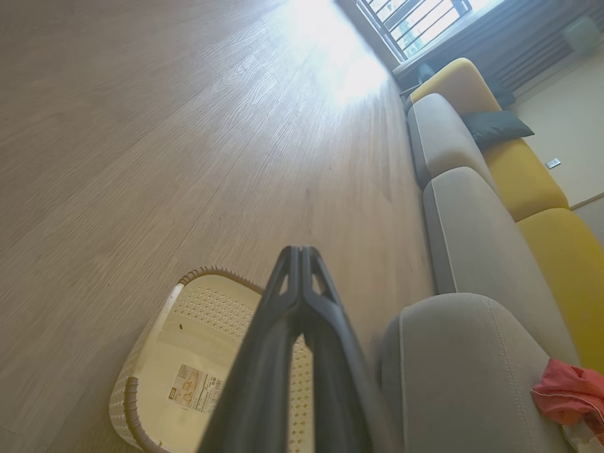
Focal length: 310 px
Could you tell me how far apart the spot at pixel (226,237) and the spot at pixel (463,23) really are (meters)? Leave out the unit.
3.63
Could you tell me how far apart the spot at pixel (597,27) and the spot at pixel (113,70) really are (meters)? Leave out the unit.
3.83
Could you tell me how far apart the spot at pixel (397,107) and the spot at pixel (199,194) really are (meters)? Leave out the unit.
2.49
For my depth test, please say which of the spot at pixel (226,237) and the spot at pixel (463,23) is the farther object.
spot at pixel (463,23)
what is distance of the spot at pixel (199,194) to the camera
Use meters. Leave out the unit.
0.69
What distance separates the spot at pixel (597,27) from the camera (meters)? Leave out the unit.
2.49
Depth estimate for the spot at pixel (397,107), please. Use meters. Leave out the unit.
2.70
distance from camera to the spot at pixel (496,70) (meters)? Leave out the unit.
3.07
